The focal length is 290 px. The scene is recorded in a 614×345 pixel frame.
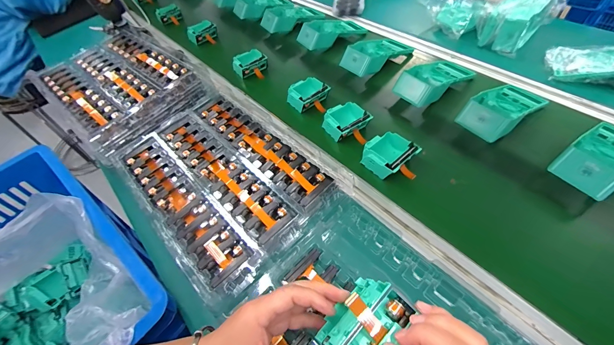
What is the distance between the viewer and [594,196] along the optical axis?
16.85 inches

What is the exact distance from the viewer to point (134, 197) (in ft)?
1.653

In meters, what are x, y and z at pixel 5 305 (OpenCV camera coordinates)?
(-0.581, 0.257, 0.554)

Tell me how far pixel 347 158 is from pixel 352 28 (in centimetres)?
45.5

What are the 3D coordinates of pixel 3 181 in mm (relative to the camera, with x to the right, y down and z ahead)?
(-576, 16, 547)

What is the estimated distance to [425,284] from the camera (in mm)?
382

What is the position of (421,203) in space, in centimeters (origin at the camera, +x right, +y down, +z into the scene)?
(20.9, 5.6, 52.6)

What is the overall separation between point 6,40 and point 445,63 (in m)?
1.521

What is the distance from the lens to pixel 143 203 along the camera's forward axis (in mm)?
491

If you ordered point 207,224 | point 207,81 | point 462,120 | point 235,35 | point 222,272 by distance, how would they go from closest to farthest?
point 222,272
point 207,224
point 462,120
point 207,81
point 235,35

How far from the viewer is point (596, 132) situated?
507 mm

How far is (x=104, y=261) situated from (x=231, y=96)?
38.7 centimetres

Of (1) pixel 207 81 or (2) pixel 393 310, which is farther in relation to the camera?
(1) pixel 207 81

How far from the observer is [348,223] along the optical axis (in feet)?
1.457

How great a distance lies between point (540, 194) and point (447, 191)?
0.141 metres

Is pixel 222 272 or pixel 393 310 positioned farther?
pixel 222 272

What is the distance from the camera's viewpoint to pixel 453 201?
1.682 ft

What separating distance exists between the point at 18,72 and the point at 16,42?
117 mm

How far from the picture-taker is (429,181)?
0.521m

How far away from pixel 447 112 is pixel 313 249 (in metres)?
0.403

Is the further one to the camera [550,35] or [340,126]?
[550,35]

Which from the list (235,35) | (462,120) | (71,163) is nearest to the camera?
(462,120)

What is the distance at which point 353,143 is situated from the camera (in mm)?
568
